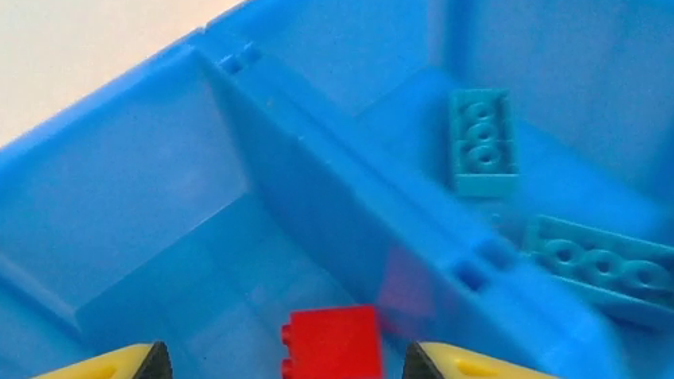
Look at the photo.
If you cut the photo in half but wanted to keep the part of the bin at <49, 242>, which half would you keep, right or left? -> Left
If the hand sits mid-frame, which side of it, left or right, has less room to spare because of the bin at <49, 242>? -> Left
